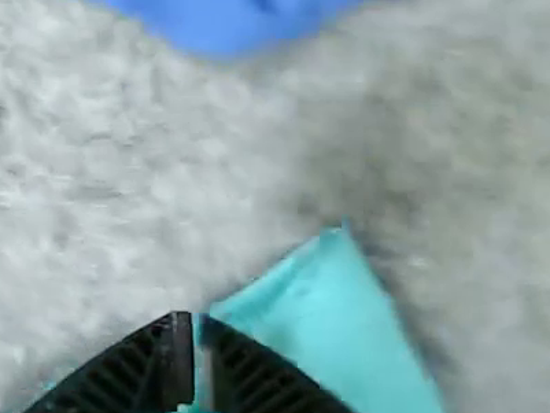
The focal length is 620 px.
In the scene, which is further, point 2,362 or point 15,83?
point 2,362

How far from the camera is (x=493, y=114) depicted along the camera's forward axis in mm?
138

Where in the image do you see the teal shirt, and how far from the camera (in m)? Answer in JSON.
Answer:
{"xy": [343, 320], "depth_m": 0.152}

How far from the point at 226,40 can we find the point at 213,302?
6.7cm

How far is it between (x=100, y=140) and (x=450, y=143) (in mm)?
77

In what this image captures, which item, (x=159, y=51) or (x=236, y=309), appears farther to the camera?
(x=236, y=309)

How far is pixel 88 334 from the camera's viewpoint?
16.3cm

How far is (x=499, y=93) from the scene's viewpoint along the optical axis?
0.136 metres

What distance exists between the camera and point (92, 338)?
164mm

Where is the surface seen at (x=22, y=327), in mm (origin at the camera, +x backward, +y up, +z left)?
(-161, -32, 67)

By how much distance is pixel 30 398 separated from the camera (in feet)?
0.570

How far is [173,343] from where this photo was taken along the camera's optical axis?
0.398ft

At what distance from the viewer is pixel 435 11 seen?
12.7 cm

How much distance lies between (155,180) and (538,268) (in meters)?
0.095

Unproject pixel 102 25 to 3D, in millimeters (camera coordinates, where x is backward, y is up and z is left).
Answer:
(-125, 37, 35)

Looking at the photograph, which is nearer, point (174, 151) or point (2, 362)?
point (174, 151)

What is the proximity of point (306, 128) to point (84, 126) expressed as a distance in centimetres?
4.9

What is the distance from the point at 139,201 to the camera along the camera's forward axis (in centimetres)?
14.5
